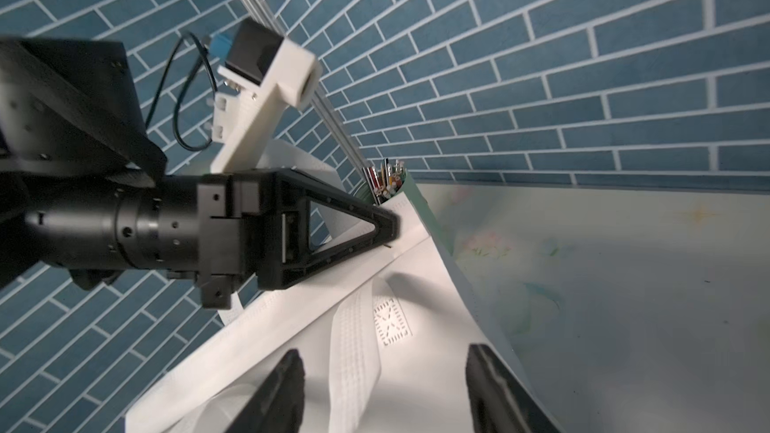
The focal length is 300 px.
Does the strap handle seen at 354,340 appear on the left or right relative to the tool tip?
Left

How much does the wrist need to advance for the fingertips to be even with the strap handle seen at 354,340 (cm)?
4.5 centimeters

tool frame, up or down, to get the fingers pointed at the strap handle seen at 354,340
Down

